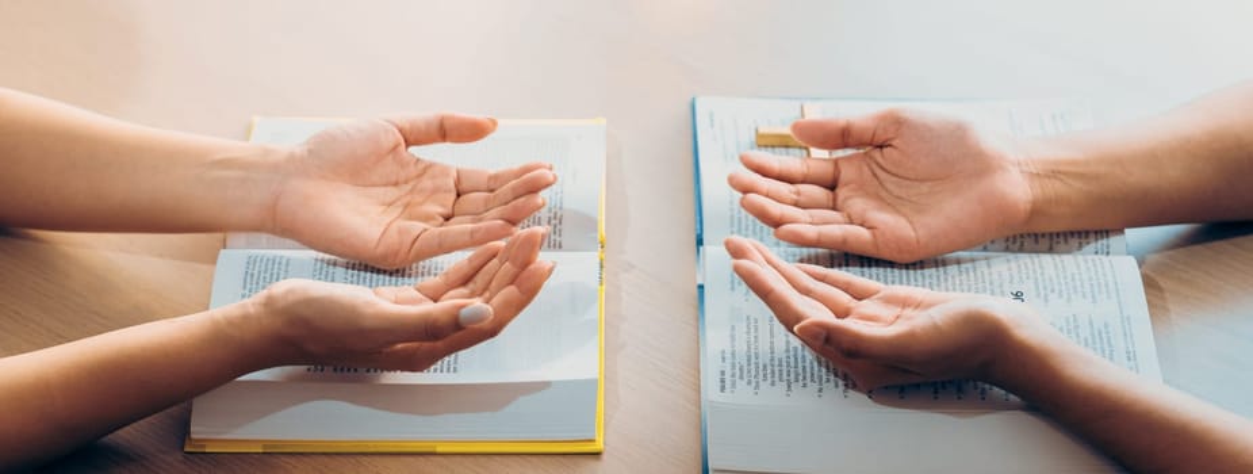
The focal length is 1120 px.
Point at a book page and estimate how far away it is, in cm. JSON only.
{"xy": [1027, 281], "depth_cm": 63.9}
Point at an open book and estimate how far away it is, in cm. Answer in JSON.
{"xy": [462, 386], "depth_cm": 60.5}
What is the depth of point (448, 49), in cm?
72.6
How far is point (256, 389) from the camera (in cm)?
60.4
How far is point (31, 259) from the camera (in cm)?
64.8
